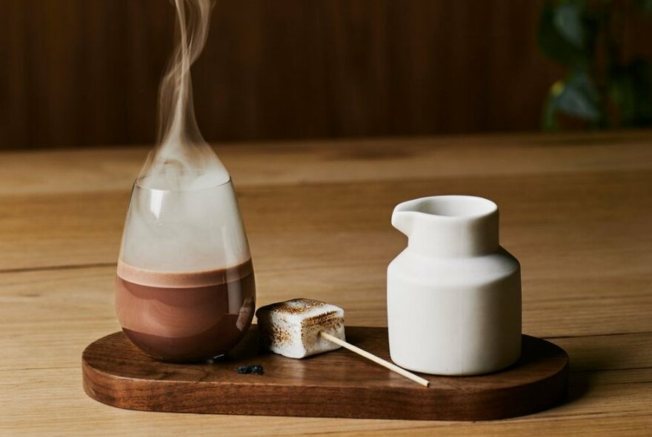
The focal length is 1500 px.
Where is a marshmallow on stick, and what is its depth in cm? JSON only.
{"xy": [312, 331], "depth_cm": 92.6}
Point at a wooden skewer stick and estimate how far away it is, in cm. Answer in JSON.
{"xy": [376, 359], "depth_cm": 91.1}
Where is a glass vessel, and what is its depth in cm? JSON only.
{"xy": [184, 268], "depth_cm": 90.6}
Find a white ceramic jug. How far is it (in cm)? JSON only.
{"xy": [453, 289], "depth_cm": 88.0}
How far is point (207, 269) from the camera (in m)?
0.909
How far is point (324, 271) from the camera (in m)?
1.198
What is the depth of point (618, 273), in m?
1.178
